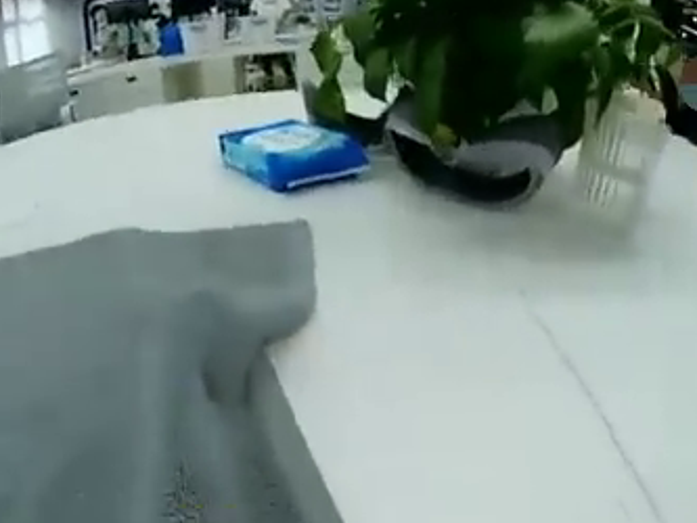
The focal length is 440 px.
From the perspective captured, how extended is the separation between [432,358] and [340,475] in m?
0.090

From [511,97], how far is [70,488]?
0.404 m

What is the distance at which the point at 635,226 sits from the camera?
1.364 feet

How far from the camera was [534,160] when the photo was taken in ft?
1.189

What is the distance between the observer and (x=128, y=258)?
1.088 feet

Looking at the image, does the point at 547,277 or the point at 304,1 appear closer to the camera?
the point at 547,277

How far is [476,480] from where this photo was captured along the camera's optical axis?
0.170 metres

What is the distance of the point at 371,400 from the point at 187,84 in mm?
3170

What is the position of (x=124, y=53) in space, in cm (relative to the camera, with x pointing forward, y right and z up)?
(470.4, -279.7, 278.6)

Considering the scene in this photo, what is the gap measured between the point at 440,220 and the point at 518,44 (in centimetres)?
17.1

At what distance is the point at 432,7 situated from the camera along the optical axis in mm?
352

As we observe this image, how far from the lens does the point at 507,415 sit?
7.98 inches

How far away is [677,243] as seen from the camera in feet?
1.293

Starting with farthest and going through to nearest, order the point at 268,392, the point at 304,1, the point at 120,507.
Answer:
the point at 304,1 → the point at 268,392 → the point at 120,507

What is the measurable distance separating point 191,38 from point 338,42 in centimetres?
280.6

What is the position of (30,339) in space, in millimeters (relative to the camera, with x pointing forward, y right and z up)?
(246, -221, -44)

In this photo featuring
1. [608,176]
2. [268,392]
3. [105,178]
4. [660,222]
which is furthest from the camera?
[105,178]

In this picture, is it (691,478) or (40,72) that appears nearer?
(691,478)

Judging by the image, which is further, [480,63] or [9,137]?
[9,137]

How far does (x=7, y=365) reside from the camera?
224mm

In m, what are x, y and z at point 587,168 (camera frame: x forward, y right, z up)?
(0.387, 0.232, 0.100)

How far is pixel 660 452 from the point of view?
17.5 cm

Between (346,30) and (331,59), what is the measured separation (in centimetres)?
4.3
